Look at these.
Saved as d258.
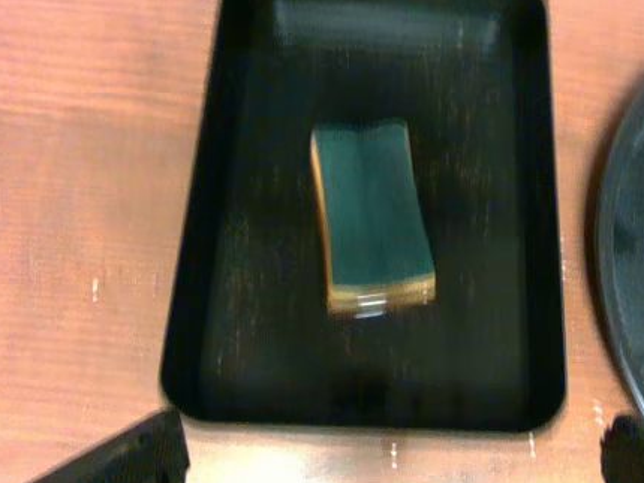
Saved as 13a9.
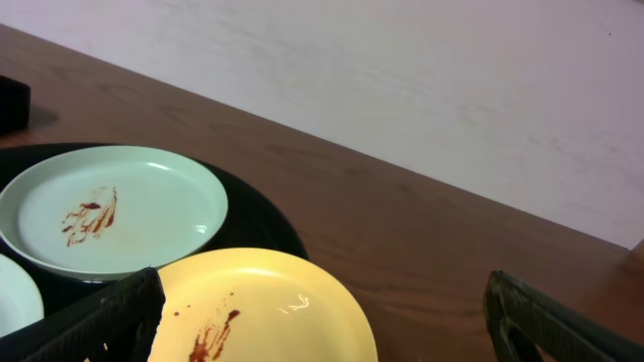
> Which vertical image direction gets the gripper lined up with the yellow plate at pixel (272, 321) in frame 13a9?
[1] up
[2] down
[2] down
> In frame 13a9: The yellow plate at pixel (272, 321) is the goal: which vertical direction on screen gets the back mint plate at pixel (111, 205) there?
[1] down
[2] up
[1] down
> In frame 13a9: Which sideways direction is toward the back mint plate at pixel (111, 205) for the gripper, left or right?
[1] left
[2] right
[1] left
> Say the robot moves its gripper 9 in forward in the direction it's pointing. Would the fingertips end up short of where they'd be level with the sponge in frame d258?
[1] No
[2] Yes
[1] No
